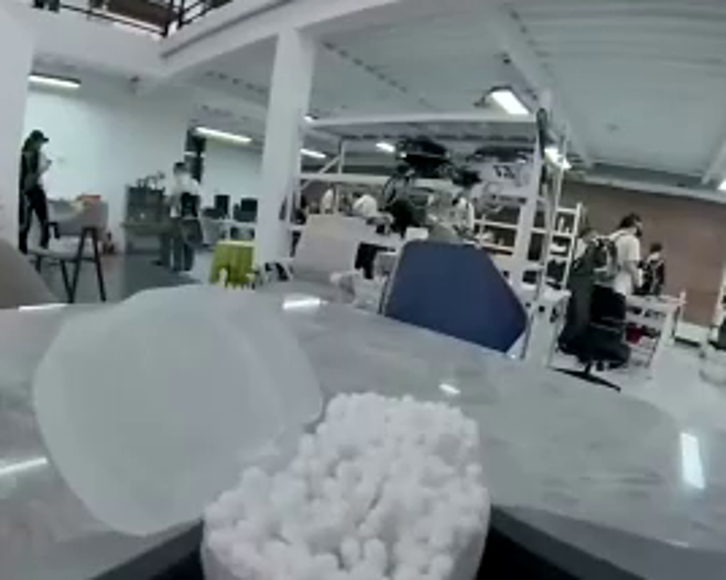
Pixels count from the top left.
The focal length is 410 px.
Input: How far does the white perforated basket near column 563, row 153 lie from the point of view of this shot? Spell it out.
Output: not in view
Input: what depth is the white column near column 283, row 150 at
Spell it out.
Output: three hundred eighteen centimetres
